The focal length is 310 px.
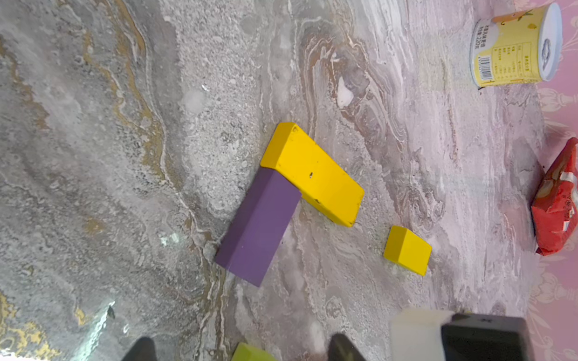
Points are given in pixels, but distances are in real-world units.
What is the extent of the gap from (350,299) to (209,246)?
155mm

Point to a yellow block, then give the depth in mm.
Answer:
(313, 173), 206 mm

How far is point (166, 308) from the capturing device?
0.16 meters

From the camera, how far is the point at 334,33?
0.751ft

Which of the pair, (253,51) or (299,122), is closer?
(253,51)

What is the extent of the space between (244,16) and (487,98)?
15.39 inches

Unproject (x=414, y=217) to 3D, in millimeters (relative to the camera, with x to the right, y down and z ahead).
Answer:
(125, 35, 345)

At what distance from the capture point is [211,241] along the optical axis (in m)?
0.18

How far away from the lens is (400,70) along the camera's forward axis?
0.968ft

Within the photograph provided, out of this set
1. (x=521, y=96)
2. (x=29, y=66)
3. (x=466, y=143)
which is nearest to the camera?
(x=29, y=66)

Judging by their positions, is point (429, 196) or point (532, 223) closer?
point (429, 196)

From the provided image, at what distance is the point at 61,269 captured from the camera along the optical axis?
0.405 ft

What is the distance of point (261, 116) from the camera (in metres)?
0.19

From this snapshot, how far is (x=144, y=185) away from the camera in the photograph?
5.70 inches

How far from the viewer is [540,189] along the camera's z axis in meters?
0.66

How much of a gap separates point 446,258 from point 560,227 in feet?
1.20

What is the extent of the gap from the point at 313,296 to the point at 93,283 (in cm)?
16.0

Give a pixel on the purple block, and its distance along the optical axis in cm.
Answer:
(259, 226), 18.0 cm

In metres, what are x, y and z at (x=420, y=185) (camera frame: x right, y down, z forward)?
(0.132, 0.004, 0.347)
